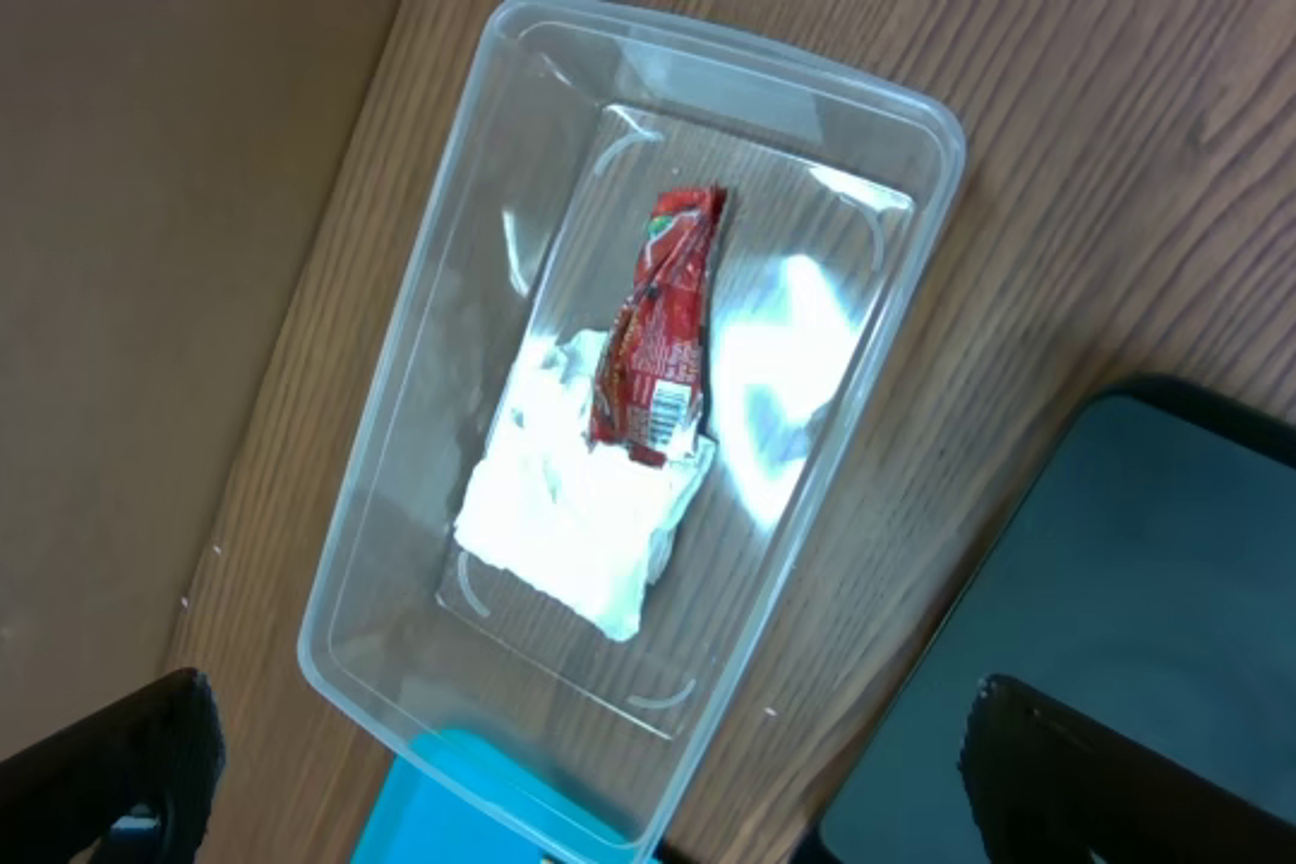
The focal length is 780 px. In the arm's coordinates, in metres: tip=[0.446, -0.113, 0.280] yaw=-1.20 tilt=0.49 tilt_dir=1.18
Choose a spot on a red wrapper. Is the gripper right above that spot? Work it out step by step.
Red wrapper: pixel (646, 411)
Where the gripper would land: (816, 451)
Gap right in the image ~ -0.072 m
Gap up in the image ~ 0.018 m
Image right, in the arm's axes = (cos(yaw), sin(yaw)) = (cos(-1.20), sin(-1.20)) = (0.362, -0.932)
Image up, in the arm's axes = (-sin(yaw), cos(yaw)) = (0.932, 0.362)
Move = gap right * image right + gap up * image up = -0.072 * (0.362, -0.932) + 0.018 * (0.932, 0.362) = (-0.009, 0.074) m
New position = tip + move = (0.446, -0.113) + (-0.009, 0.074) = (0.437, -0.039) m
Distance to move = sqrt((-0.009)**2 + 0.074**2) = 0.075 m
Lined up (within 0.02 m)? 0.075 >= 0.02, so no
